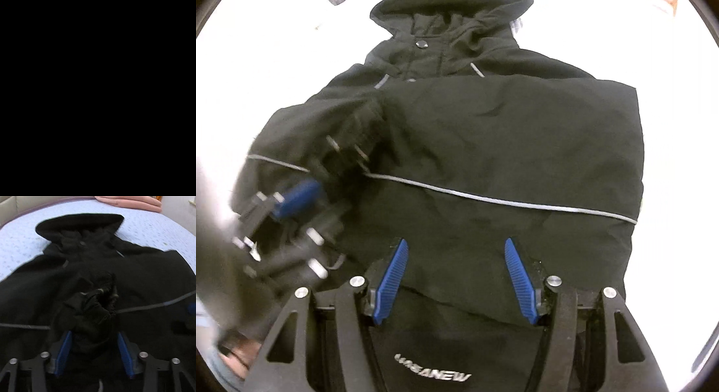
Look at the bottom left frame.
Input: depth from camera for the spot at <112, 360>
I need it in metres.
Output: 0.128
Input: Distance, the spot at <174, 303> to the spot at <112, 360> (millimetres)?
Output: 169
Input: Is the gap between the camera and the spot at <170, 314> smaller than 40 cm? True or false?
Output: true
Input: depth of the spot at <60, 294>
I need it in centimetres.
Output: 19.0
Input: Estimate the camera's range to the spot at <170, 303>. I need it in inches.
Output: 7.7
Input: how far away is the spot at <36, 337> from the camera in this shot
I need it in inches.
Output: 5.8
